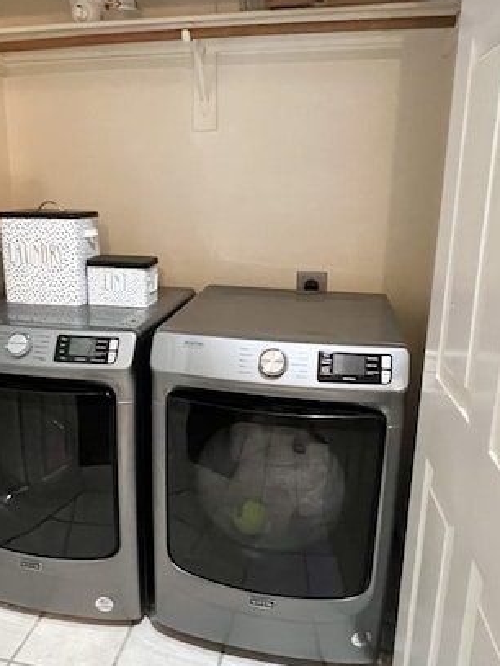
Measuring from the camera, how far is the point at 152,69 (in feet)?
6.65

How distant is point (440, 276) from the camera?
1.18 metres

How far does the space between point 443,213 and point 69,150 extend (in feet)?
5.05

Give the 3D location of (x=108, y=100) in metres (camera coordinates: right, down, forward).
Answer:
(-0.53, -0.87, 2.08)

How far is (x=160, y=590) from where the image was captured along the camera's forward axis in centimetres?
169

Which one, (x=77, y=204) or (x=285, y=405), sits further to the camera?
(x=77, y=204)

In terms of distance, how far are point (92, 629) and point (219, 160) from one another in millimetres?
1617

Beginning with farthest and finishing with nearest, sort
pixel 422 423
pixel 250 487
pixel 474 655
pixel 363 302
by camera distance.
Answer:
pixel 363 302, pixel 250 487, pixel 422 423, pixel 474 655

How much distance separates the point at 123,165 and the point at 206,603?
1.53m

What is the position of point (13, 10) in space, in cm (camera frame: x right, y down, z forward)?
(-92, -125, 212)

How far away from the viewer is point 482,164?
94 cm

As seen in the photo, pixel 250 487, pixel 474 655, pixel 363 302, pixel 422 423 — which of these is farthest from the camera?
pixel 363 302

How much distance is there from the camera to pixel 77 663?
1.64m

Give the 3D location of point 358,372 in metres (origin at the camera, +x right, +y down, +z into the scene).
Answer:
(0.25, 0.09, 1.41)

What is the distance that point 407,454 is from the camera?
2.04m

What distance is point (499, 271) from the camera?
81cm

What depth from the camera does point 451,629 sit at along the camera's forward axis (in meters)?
0.98

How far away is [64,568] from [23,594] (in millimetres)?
197

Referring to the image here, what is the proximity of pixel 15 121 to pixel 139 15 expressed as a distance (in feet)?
2.14

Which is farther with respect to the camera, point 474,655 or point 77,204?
point 77,204

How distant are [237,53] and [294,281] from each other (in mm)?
820

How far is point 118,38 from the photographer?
1855 millimetres
